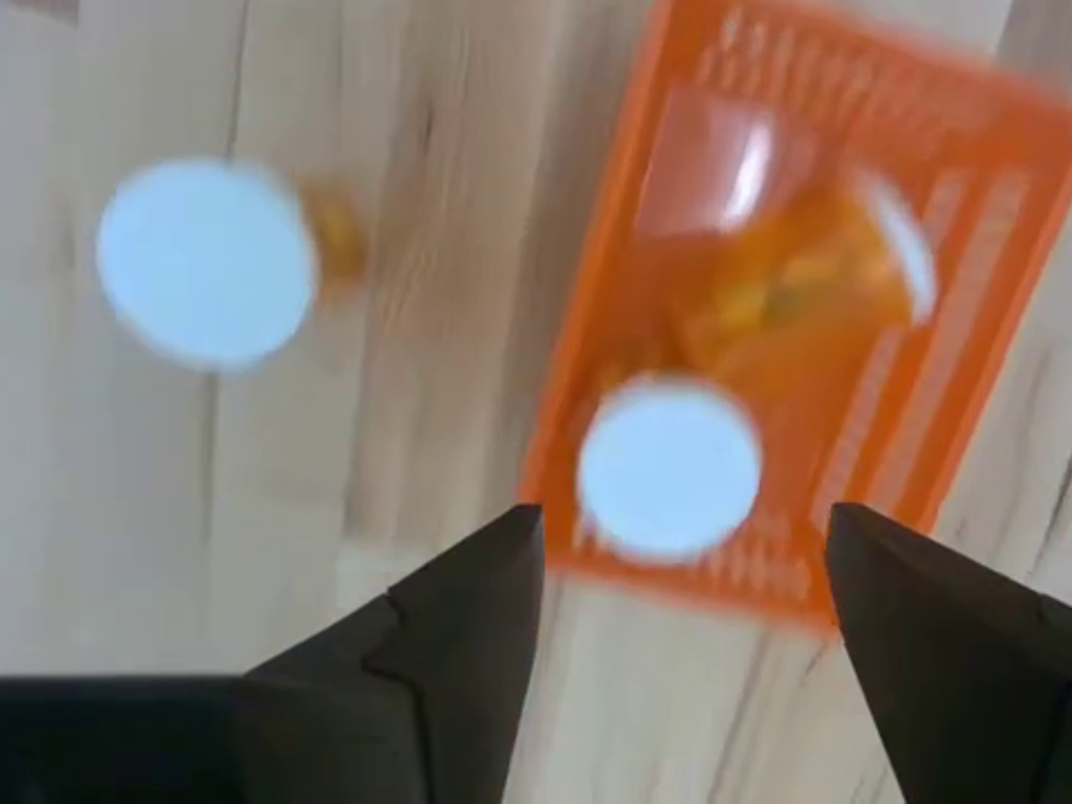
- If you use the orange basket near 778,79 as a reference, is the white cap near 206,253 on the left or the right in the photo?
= left
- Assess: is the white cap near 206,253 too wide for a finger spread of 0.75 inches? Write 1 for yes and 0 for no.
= 1
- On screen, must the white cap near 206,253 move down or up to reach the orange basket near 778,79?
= up
